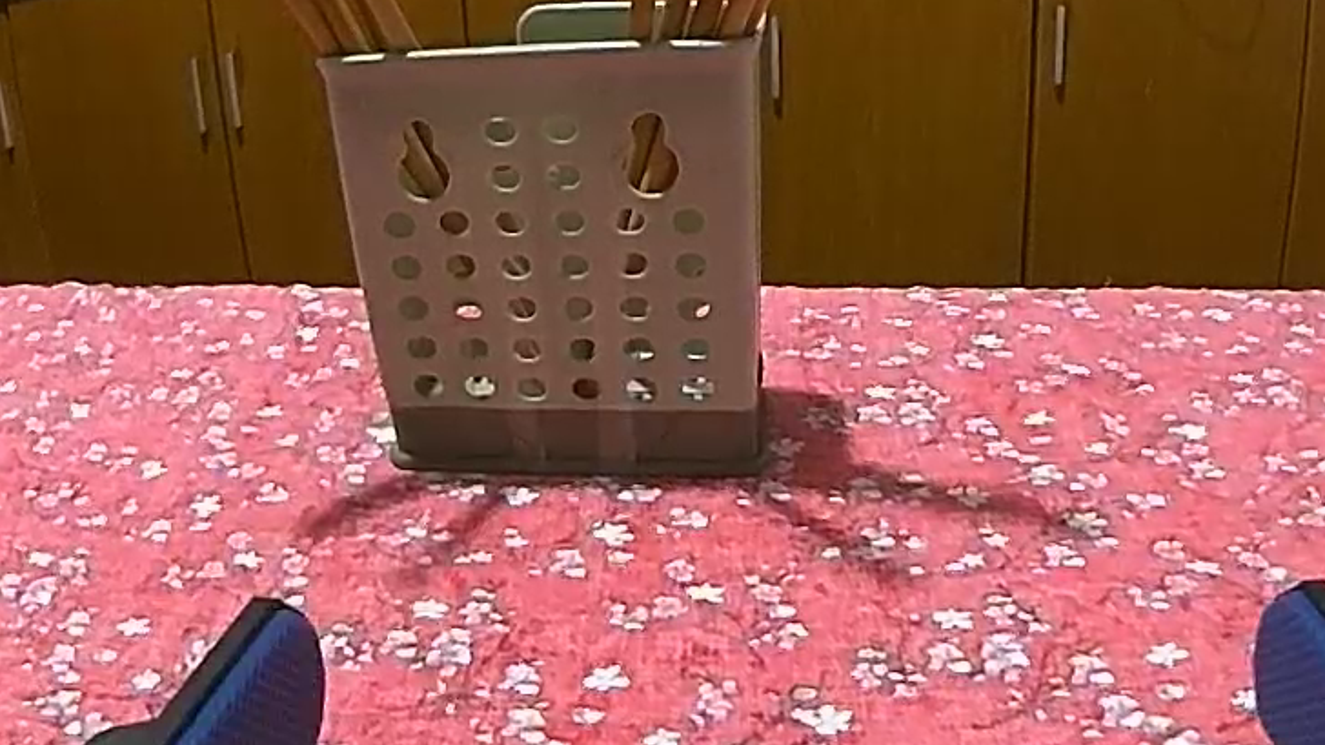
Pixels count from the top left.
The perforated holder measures 5.0 inches across.
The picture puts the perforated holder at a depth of 13.3 inches.
